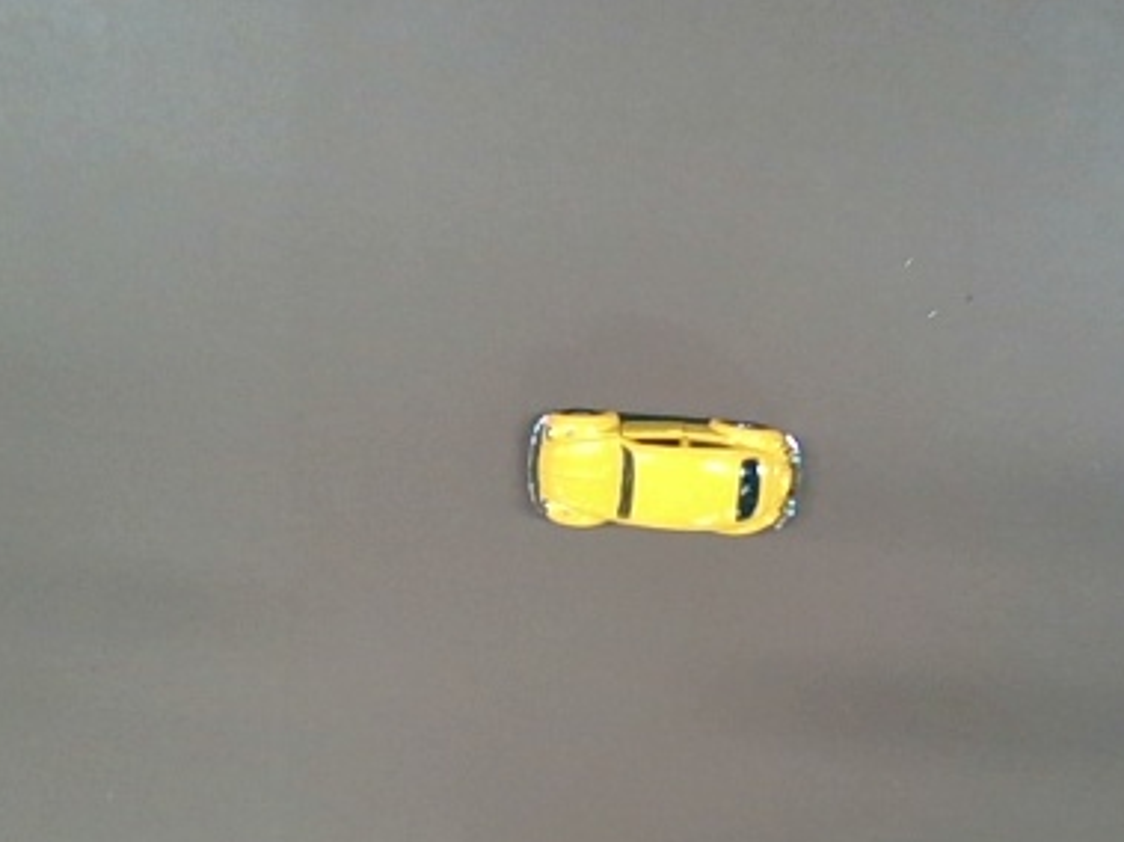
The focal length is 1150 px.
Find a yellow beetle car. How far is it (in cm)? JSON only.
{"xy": [603, 469], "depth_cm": 46.0}
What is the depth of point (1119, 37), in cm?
43.5
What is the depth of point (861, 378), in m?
0.481
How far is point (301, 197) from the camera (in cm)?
46.2
